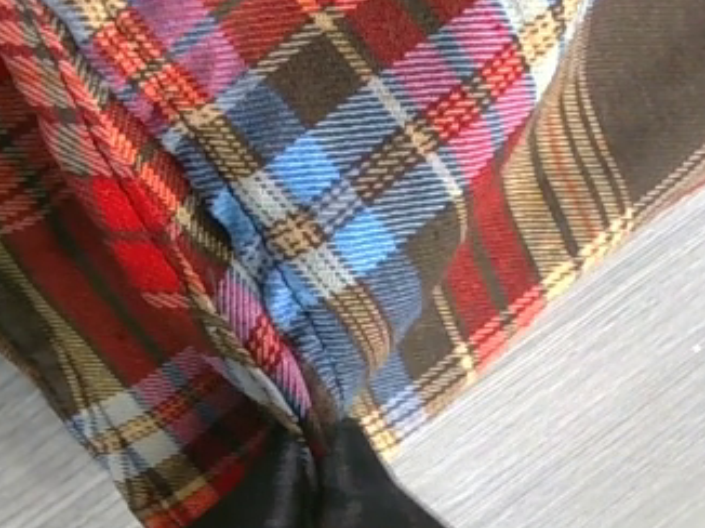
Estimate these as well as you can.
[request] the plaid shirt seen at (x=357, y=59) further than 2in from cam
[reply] yes
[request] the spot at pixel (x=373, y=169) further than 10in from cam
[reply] no
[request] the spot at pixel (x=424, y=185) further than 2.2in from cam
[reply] yes
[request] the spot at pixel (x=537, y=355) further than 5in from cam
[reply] yes
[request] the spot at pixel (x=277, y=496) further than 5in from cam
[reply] no
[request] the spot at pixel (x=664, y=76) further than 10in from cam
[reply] no
